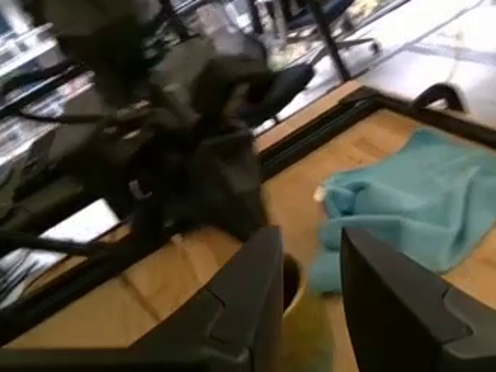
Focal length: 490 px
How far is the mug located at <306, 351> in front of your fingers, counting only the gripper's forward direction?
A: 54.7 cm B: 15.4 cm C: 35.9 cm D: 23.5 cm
D
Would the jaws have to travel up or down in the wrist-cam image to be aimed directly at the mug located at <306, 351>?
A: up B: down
B
